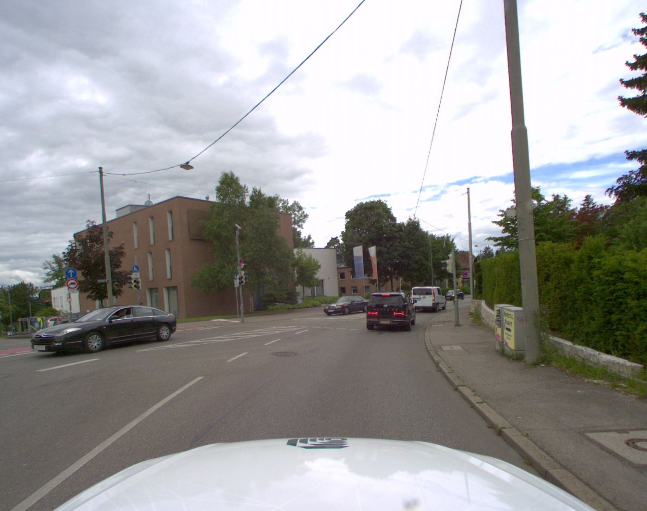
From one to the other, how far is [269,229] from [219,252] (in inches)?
172

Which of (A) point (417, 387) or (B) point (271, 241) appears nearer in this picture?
(A) point (417, 387)

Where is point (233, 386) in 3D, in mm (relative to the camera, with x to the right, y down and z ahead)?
(-1614, 2293, 6329)

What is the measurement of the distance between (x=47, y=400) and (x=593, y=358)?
9.27 metres

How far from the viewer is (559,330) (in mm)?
8895

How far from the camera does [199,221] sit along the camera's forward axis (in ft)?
104

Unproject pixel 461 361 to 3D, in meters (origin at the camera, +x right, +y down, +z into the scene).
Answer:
(2.99, 2.29, 7.95)

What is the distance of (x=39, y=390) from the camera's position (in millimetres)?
6283

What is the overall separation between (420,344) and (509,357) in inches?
156

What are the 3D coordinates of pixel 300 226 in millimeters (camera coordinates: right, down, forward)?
(-4654, -5382, 71784)

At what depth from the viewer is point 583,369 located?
619 cm

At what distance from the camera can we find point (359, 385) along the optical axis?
20.6 ft

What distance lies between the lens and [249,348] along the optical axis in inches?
432

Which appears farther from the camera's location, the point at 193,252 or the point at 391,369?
the point at 193,252

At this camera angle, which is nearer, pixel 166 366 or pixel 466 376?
pixel 466 376

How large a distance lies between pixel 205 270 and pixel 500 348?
2396 centimetres

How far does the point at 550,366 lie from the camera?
6.73 meters

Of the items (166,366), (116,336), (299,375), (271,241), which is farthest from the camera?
(271,241)

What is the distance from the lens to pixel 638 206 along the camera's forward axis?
19.4m

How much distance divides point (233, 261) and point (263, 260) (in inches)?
93.8

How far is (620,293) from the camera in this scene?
6.49 m

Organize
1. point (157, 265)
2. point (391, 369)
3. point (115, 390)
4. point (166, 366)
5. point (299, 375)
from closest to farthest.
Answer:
point (115, 390), point (299, 375), point (391, 369), point (166, 366), point (157, 265)

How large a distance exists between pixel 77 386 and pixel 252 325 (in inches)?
542
